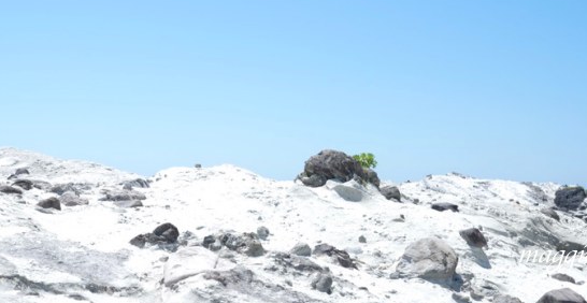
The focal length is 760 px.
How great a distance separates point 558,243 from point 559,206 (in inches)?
700

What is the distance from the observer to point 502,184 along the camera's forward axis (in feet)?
109

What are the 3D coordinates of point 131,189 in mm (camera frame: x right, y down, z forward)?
(-3578, 841, 16885)

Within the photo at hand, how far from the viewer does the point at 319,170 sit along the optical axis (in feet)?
56.1

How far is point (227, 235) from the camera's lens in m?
11.5

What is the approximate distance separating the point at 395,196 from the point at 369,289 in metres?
7.90

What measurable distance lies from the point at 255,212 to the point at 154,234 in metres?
3.69

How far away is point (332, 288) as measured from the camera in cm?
983

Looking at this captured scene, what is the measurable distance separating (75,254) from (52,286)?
1.52m

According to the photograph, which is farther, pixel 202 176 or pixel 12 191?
pixel 202 176

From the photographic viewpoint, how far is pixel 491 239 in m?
14.4

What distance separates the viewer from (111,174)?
1983cm

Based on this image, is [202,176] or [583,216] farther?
[583,216]

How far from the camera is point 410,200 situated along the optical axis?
19317 mm

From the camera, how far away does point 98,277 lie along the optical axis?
29.8 ft

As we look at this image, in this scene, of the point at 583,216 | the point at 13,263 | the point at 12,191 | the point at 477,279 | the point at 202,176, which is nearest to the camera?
the point at 13,263

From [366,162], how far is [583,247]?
5.93 metres

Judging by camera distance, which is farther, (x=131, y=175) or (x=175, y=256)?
(x=131, y=175)

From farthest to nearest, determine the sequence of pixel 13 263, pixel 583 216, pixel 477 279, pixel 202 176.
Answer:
pixel 583 216 → pixel 202 176 → pixel 477 279 → pixel 13 263

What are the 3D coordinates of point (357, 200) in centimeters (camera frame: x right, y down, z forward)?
(134, 103, 1617)

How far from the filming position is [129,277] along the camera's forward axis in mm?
9253

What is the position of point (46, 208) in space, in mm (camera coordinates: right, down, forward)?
(-4308, 1003, 13319)

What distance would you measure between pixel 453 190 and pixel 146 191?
12313 millimetres
